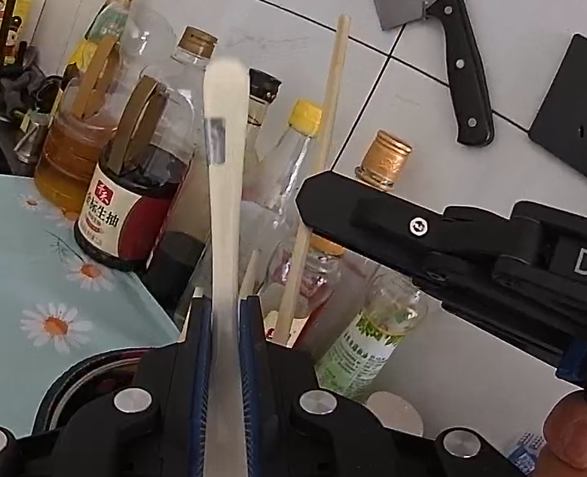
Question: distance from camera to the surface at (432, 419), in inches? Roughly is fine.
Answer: 14 in

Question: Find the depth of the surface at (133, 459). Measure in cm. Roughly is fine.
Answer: 7 cm

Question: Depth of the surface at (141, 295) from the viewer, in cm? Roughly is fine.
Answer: 46 cm

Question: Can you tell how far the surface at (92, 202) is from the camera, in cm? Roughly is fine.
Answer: 45 cm

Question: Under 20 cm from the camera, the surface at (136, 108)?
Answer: Nope

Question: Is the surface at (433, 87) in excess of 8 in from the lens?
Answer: Yep

